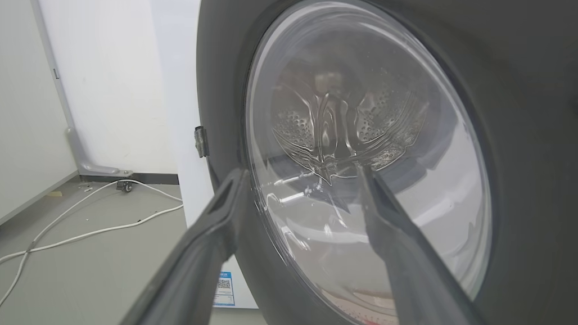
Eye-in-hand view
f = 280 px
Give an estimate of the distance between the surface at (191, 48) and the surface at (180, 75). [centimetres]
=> 4.5
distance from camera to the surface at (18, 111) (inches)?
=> 35.9
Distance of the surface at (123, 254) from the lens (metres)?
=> 0.855
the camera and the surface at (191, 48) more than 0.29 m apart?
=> Yes.
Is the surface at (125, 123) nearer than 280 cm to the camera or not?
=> Yes.
